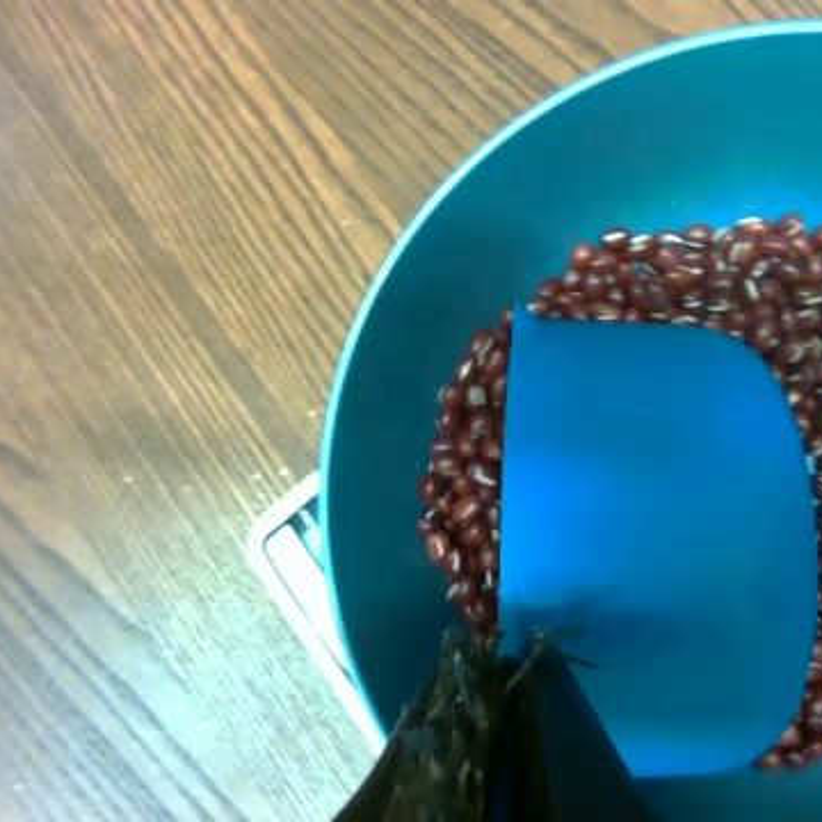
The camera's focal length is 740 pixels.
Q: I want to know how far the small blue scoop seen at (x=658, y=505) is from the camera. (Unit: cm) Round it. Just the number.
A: 11
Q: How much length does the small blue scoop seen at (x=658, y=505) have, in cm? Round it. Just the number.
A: 8
